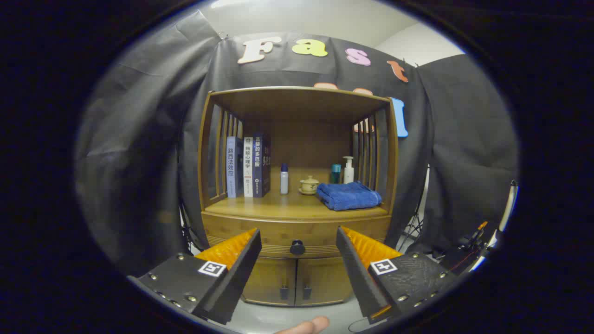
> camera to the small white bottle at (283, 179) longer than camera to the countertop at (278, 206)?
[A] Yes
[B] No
[A] Yes
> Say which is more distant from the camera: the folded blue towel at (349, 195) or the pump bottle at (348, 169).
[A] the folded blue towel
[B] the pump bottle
[B] the pump bottle
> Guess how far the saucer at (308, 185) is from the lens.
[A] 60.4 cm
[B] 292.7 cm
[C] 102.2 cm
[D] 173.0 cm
[A] 60.4 cm
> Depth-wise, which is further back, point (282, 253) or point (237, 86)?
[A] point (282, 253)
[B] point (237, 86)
[B] point (237, 86)
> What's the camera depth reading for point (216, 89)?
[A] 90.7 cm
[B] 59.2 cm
[B] 59.2 cm
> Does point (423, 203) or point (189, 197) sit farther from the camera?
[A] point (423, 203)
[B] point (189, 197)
[A] point (423, 203)
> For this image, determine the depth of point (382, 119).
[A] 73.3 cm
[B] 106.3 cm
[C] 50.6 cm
[A] 73.3 cm
